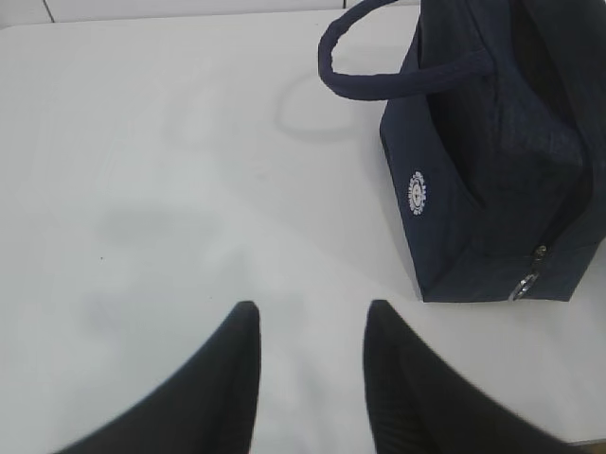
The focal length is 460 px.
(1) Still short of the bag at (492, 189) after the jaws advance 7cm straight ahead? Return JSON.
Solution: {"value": true}
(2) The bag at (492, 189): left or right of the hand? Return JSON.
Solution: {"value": "right"}
